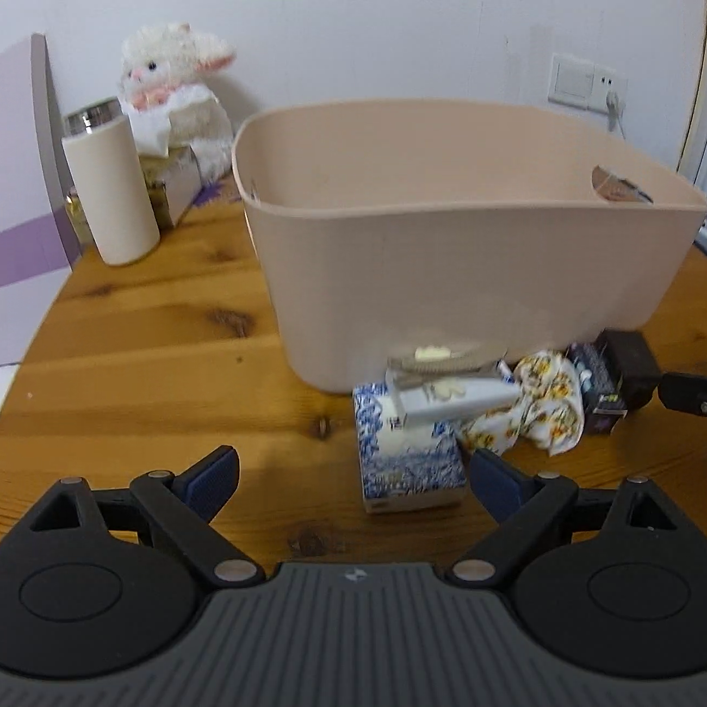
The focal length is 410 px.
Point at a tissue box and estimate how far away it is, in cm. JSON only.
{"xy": [410, 467], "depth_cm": 17.3}
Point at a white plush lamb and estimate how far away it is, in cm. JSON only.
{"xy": [166, 99], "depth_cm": 37.1}
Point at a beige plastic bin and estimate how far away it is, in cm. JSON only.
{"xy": [404, 224], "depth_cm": 13.8}
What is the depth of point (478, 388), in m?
0.184
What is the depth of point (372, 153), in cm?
30.5
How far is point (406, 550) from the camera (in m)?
0.168
